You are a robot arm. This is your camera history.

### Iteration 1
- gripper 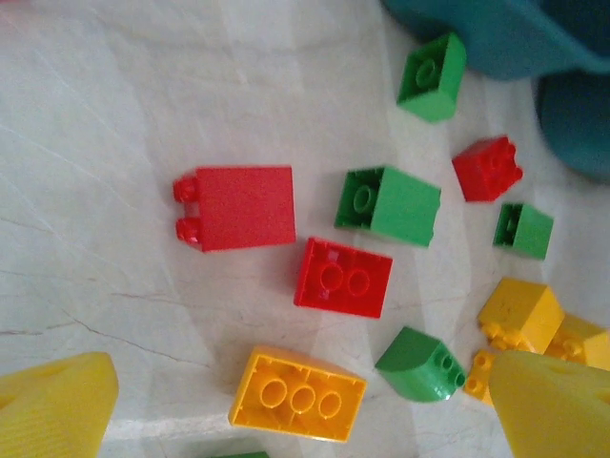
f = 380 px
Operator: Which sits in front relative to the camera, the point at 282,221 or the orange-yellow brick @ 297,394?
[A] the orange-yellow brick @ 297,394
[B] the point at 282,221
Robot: [B] the point at 282,221
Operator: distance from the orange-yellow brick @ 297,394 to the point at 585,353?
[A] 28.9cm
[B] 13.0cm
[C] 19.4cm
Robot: [C] 19.4cm
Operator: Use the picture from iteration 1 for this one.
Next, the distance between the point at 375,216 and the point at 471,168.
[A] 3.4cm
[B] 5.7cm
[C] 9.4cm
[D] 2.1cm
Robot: [C] 9.4cm

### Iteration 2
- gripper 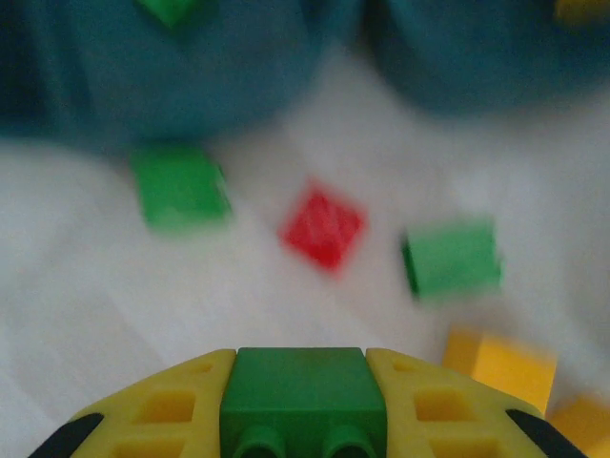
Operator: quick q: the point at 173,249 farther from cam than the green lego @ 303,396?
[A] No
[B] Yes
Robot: [B] Yes
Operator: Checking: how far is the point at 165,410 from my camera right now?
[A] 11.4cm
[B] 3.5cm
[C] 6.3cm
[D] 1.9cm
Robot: [C] 6.3cm
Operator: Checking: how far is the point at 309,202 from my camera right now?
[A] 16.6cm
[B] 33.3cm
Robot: [A] 16.6cm
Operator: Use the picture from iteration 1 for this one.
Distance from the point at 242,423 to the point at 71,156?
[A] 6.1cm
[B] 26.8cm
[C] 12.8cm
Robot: [C] 12.8cm
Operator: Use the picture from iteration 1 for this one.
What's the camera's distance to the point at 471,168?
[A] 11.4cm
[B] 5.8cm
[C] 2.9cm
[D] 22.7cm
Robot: [D] 22.7cm
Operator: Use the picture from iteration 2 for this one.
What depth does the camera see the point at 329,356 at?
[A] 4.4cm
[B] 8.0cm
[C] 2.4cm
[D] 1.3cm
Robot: [B] 8.0cm
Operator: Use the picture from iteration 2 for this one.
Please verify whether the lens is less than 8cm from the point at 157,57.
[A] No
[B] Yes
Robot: [A] No
